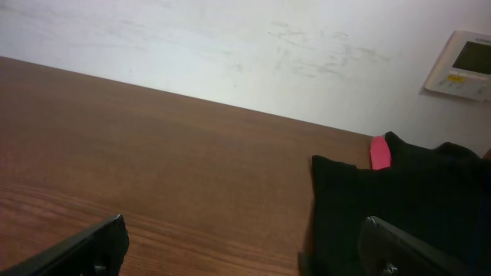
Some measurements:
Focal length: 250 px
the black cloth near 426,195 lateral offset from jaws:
Right 0.299 meters
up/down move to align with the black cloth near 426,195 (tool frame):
Down 0.183 meters
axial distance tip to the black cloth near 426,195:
0.259 meters
